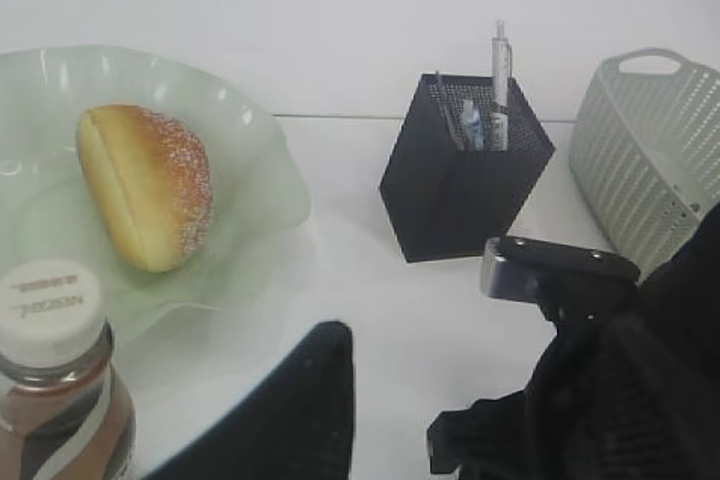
Distance between end-effector fingertips and the bottle at 59,409?
Straight-line range from the fingertips to the bottle at 59,409: 19.2 cm.
left or right to line up w/ the black pen holder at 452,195?
With respect to the fingers, the black pen holder is located on the left.
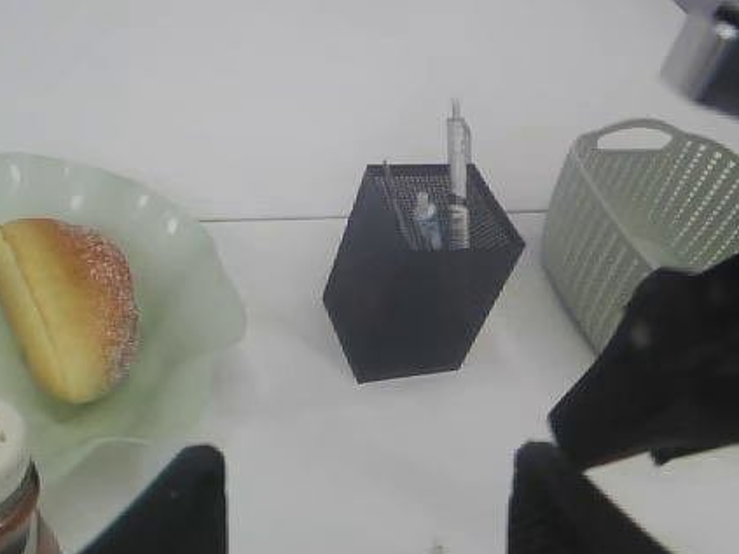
Distance between end-effector fingertips and the black pen holder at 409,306?
Straight-line range from the fingertips to the black pen holder: 34.6 cm.
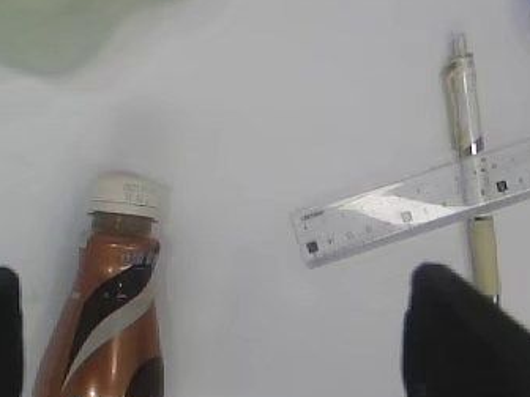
Distance between end-effector fingertips and the Nescafe coffee bottle?
Straight-line range from the fingertips to the Nescafe coffee bottle: 22.5 cm.
